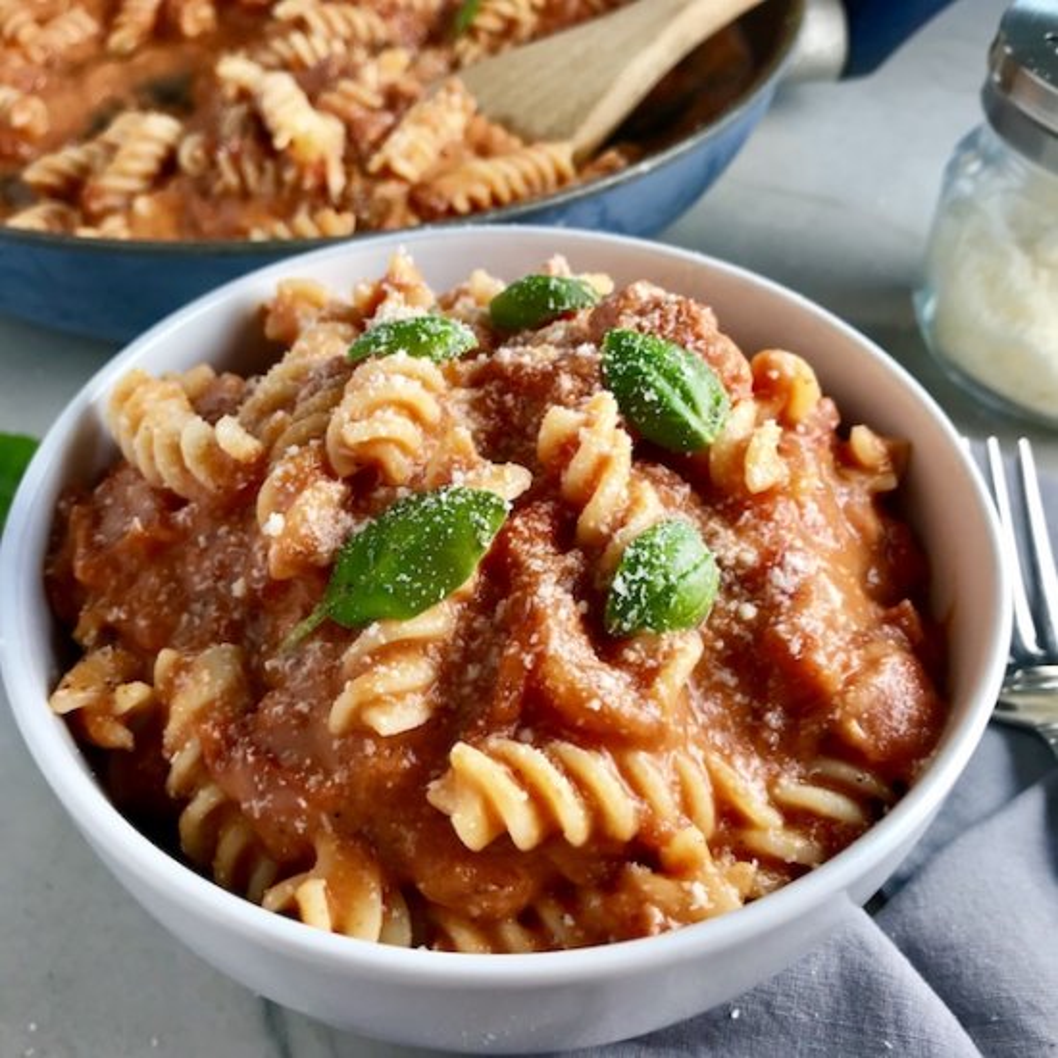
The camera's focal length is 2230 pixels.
<question>Tell me how far it is between the spiral pasta piece at (566, 791) and the green basil leaf at (408, 558). (Unit: centimetres)</question>
<answer>3.9</answer>
<question>Is the camera closer to the green basil leaf at (408, 558) than to the spot at (941, 466)? Answer yes or no.</question>
<answer>Yes.</answer>
<question>How far into the scene is the spiral pasta piece at (566, 791), counting from the camera, in centimetres?</question>
<answer>29.9</answer>
